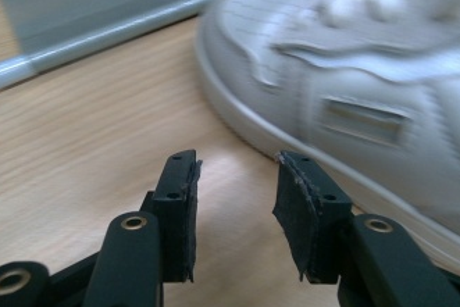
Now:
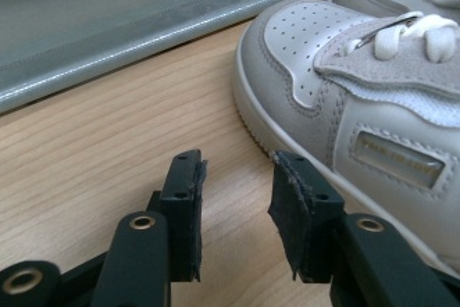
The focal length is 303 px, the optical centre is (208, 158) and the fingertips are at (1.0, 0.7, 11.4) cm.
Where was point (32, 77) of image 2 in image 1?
[69, 38]
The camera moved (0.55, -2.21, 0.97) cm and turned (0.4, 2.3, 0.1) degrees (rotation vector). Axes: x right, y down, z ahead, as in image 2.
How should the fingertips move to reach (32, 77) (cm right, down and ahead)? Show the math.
Same point in image 1: (69, 38)
Lens distortion: small
Corrected for the turn = (69, 38) rotated by (-0.4, -2.3, -0.1) degrees = (54, 38)
Parallax in y = 38 - 77 = -39 px
Pixels from centre = 38 - 158 = -120 px
Depth = (focal length * move down - pixels from centre * move ahead) / parallax = (303 * (-2.21) - (-120) * 0.97) / (-39) = (-669.63 - (-116.4)) / (-39) = -553.23 / (-39) = 14.2 cm
Right of the camera = (x - centre x) * depth / focal length = (32 - 208) * 14.2 / 303 = -8.2 cm
Down from the camera = (y - centre y) * depth / focal length = (77 - 158) * 14.2 / 303 = -3.8 cm
Offset = (right, down, depth) - fingertips = (-8.2, -3.8, 14.2) - (1.0, 0.7, 11.4) = (-9.2, -4.5, 2.8) cm
Between the fingers? no
